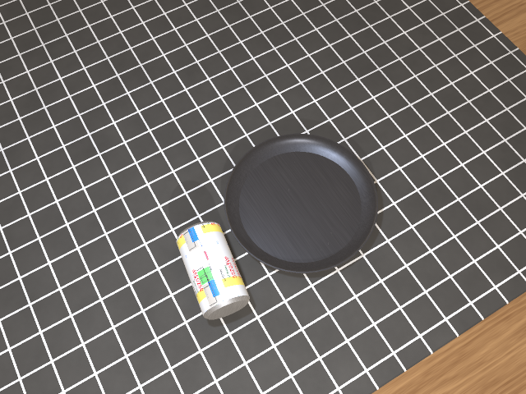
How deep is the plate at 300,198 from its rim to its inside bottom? 2 cm
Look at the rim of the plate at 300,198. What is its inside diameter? 23 cm
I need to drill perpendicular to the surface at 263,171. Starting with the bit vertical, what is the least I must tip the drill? 0°
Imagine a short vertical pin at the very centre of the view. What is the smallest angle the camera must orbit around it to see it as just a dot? 25°
